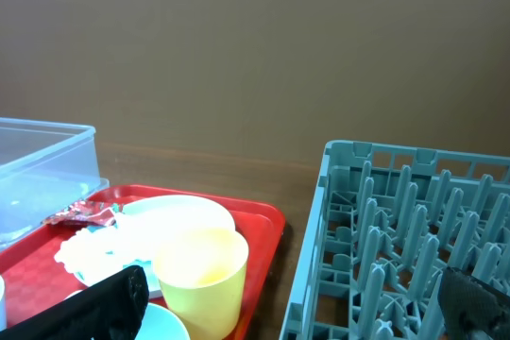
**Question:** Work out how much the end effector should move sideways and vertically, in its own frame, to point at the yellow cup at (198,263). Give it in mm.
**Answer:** left: 91mm; down: 130mm

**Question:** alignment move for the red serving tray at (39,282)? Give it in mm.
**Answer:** left: 273mm; down: 174mm

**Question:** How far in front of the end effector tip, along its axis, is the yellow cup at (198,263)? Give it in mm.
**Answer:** 153mm

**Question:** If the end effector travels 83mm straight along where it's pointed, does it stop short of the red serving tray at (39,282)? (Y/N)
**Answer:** Y

